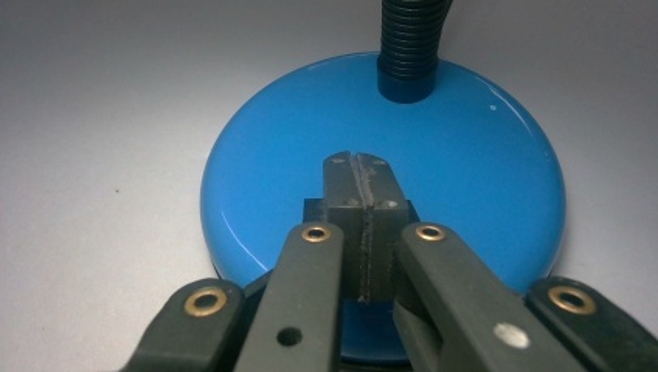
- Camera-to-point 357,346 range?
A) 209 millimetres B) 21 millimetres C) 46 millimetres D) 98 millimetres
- D) 98 millimetres
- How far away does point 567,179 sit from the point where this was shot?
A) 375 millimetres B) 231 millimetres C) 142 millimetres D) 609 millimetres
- C) 142 millimetres
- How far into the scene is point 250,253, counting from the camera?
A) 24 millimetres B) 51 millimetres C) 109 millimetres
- C) 109 millimetres
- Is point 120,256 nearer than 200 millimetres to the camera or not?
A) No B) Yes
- B) Yes
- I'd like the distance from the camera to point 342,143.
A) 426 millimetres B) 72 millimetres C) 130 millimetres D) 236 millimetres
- C) 130 millimetres
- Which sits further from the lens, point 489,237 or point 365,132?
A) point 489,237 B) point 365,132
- B) point 365,132
